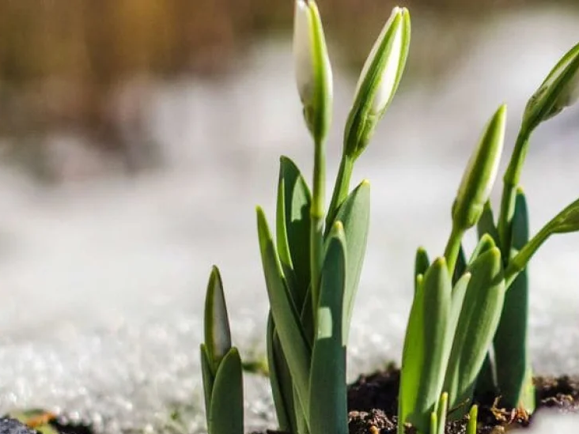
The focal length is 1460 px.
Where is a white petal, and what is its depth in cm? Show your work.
Pixel: (388, 73)
Opposite edges: (376, 113), (401, 24)
Size in the image = sqrt((401 - 376)^2 + (113 - 24)^2) = 92 px
Real size ≈ 1.6 cm
Distance from the camera = focal length * real size / size in the image = 1460 * 1.6 / 92 = 25.4 cm
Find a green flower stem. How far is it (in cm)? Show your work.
Pixel: (317, 217)
Opposite edges: (313, 304), (321, 140)
Size in the image = sqrt((321 - 313)^2 + (304 - 140)^2) = 164 px
Real size ≈ 2.9 cm
Distance from the camera = focal length * real size / size in the image = 1460 * 2.9 / 164 = 25.8 cm
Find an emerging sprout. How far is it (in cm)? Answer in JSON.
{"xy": [221, 389], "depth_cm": 27.3}
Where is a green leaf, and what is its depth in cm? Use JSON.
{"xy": [329, 364], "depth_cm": 26.5}
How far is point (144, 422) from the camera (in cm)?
35.4
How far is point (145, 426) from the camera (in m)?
0.35
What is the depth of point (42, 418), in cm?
34.6
